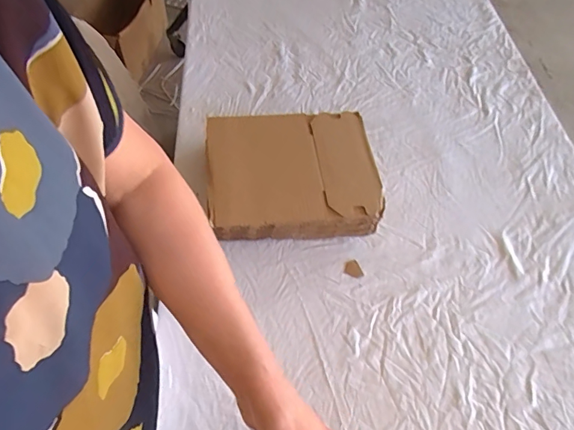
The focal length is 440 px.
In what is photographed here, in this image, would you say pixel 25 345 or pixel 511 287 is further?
pixel 511 287

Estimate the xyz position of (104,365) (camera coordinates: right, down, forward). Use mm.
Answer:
(-137, 113, 326)

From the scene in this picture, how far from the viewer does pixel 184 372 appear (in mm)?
616

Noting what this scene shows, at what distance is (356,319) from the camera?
2.266 ft

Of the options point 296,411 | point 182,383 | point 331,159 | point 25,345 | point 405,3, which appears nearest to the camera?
point 25,345

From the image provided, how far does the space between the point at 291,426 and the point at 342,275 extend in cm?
38.0

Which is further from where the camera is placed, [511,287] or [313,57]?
[313,57]

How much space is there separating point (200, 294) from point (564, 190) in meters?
0.79

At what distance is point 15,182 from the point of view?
0.22 m

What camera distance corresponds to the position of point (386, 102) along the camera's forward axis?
999mm

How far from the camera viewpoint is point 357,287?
0.72 metres

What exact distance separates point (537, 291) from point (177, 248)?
0.63 m

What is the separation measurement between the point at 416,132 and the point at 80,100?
0.78 m

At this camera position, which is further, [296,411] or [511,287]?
[511,287]

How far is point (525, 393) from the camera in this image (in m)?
0.64

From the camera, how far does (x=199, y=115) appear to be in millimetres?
932

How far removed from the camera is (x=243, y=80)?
3.330 ft

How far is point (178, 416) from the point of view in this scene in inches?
23.21

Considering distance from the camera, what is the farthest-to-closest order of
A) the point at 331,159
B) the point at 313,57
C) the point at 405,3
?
the point at 405,3
the point at 313,57
the point at 331,159

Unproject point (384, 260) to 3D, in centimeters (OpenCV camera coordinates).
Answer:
(16.9, 7.9, 75.1)

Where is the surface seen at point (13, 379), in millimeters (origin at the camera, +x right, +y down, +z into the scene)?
(-142, 85, 226)

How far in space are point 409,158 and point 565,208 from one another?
0.31 meters

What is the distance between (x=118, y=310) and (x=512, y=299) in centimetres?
62.9
